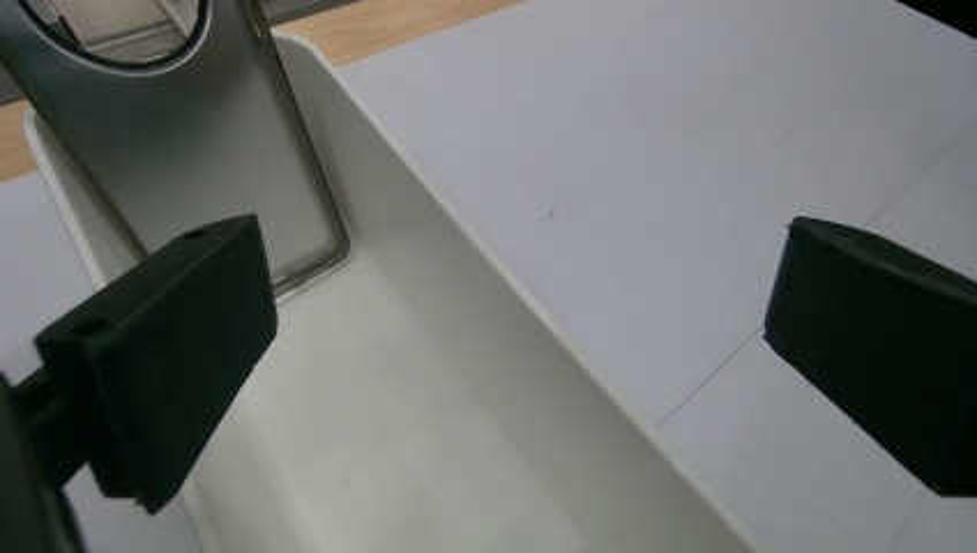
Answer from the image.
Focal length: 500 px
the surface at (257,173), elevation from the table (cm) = 5.2
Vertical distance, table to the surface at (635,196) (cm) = 0.0
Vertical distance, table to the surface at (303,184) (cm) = 3.9
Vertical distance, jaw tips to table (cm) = 12.5
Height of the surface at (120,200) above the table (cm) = 6.5
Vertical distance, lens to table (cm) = 21.1
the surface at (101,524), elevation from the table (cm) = 0.0
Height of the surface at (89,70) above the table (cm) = 10.2
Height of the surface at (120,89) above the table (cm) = 9.5
